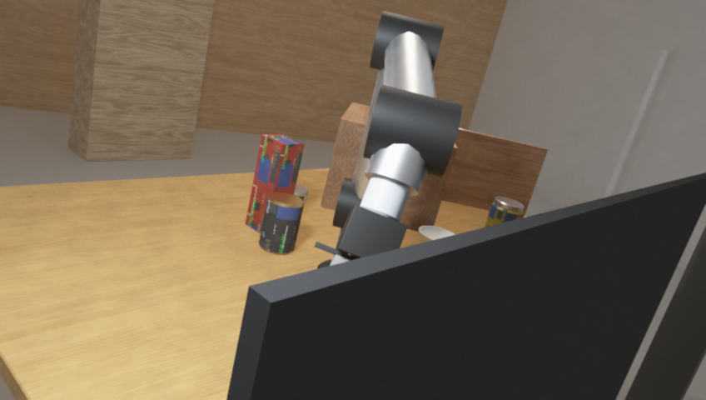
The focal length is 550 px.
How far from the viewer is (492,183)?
5.734ft

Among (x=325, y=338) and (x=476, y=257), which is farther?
(x=476, y=257)

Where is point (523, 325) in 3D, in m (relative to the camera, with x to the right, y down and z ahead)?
(0.207, 0.152, 0.668)

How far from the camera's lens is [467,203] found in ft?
5.794

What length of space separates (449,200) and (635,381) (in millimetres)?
931

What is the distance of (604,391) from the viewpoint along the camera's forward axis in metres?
1.425

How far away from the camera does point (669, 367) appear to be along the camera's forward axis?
6.005 ft

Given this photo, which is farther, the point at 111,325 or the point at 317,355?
the point at 111,325

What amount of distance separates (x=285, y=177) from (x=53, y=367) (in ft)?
1.941

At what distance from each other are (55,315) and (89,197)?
452 mm

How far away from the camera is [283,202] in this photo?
1.074 meters

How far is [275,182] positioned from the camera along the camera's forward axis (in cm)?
113.6

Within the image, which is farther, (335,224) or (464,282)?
(335,224)

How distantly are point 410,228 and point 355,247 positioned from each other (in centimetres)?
83.2

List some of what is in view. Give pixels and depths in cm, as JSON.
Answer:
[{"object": "can", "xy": [280, 223], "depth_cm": 107.6}, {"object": "box", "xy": [273, 173], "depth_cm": 113.5}]

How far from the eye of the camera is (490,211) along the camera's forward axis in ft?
4.937

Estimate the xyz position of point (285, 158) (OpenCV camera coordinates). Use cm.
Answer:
(-14.0, -8.5, 113.0)

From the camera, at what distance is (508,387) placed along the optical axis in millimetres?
724
